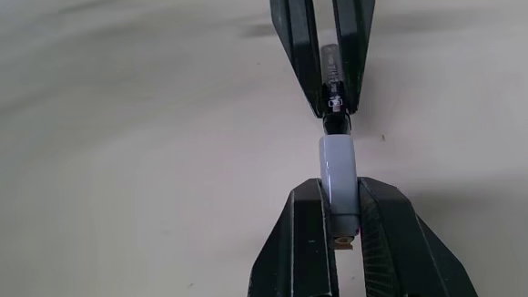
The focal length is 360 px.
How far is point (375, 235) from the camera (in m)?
0.074
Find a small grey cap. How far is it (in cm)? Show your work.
Location: (336, 173)
Edge pixels: (335, 134), (343, 238)
Apparent size = √((343 - 335)² + (238 - 134)²) = 104 px
True size ≈ 2.8 cm
Depth = focal length · true size / apparent size = 360 · 2.8 / 104 = 9.7 cm
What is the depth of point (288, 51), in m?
0.133
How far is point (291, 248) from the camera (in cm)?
6.8
